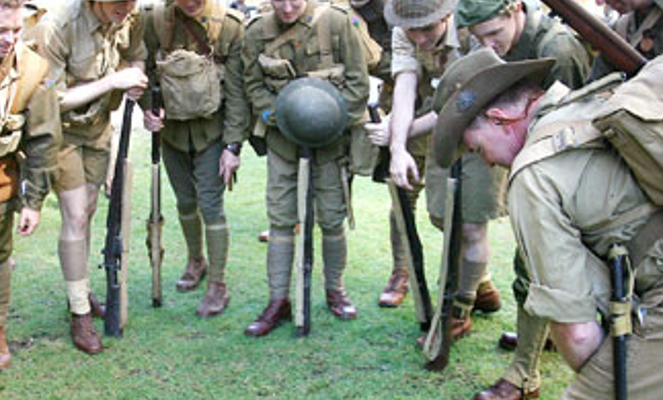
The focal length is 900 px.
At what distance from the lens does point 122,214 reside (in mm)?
5708

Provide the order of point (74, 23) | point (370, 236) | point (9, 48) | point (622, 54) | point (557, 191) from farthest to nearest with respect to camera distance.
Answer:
1. point (370, 236)
2. point (74, 23)
3. point (9, 48)
4. point (622, 54)
5. point (557, 191)

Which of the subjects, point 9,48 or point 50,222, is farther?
point 50,222

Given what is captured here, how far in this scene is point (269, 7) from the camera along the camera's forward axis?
591 centimetres

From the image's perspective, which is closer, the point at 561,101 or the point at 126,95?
the point at 561,101

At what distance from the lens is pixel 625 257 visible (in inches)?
115

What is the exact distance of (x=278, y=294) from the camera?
5.84 m

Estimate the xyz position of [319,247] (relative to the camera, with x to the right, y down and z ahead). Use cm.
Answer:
(-11, 38, 720)

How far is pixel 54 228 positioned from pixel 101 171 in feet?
8.77

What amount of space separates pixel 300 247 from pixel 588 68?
78.4 inches

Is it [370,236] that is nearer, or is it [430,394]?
[430,394]

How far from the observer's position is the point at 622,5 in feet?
13.5

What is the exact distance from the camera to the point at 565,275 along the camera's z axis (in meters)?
2.84

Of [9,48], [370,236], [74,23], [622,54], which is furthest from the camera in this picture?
[370,236]

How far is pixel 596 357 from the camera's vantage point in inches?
116

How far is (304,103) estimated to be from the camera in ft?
17.3

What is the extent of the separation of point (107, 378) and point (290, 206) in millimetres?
1625

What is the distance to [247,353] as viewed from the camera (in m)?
5.42

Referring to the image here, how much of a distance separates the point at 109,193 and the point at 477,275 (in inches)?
102

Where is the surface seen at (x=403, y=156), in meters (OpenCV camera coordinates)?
(0.39, -0.24, 5.21)

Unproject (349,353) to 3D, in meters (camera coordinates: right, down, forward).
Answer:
(0.11, 0.94, 5.45)

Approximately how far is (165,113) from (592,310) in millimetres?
3607

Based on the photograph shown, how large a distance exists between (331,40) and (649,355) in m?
3.26
